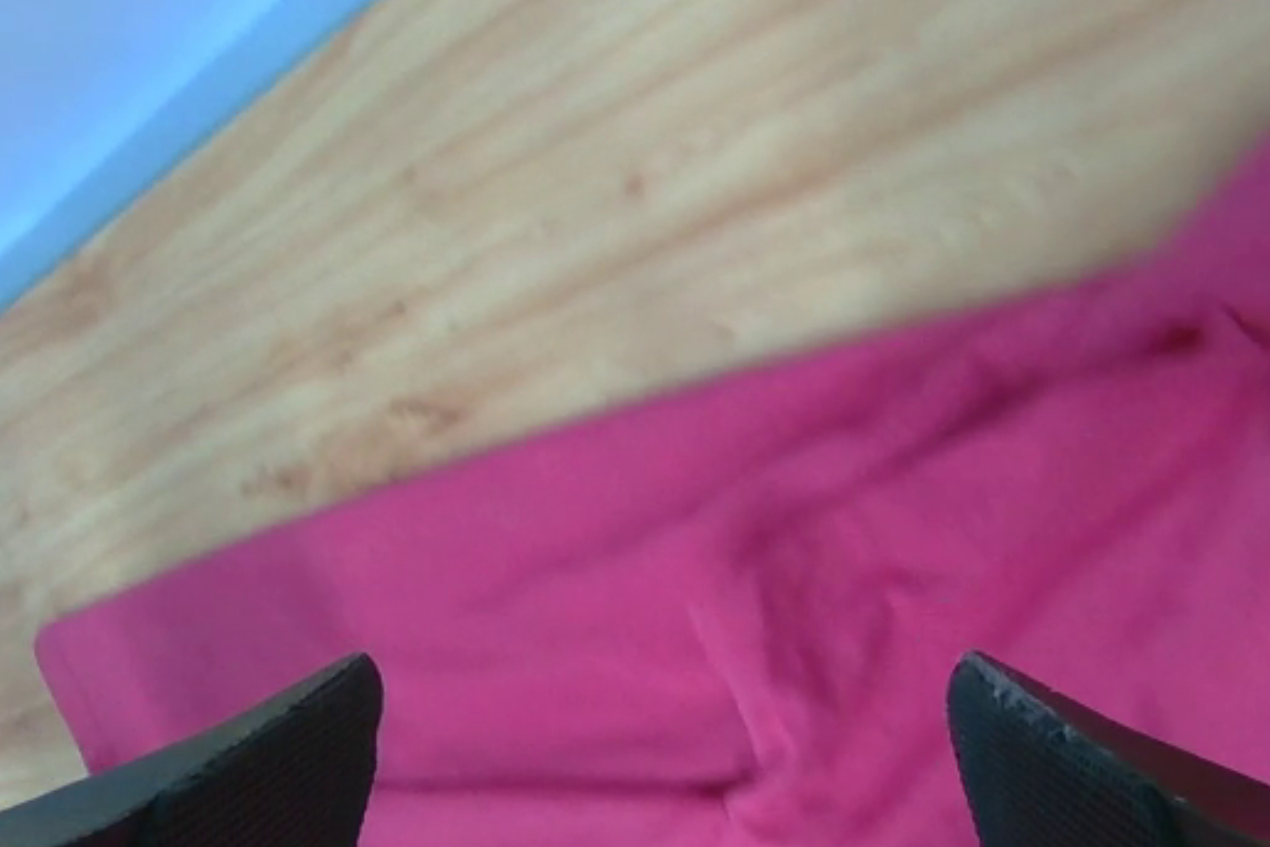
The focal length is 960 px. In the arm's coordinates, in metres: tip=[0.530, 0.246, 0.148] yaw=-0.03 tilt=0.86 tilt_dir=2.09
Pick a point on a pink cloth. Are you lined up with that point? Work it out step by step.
Pink cloth: at (665, 626)
Where the gripper would land if lowered straight down: (899, 576)
Error right in the image ≈ -0.074 m
Error up in the image ≈ -0.023 m
Image right, in the arm's axes = (cos(yaw), sin(yaw)) = (cos(-0.03), sin(-0.03)) = (1.000, -0.030)
Image up, in the arm's axes = (-sin(yaw), cos(yaw)) = (0.030, 1.000)
Move = error right × image right + error up × image up = -0.074 × (1.000, -0.030) + (-0.023) × (0.030, 1.000) = (-0.075, -0.021) m
New position = tip + move = (0.530, 0.246) + (-0.075, -0.021) = (0.455, 0.225) m
Distance to move = √((-0.075)² + (-0.021)²) = 0.078 m
Lined up (within 0.02 m)? 0.078 ≥ 0.02, so no
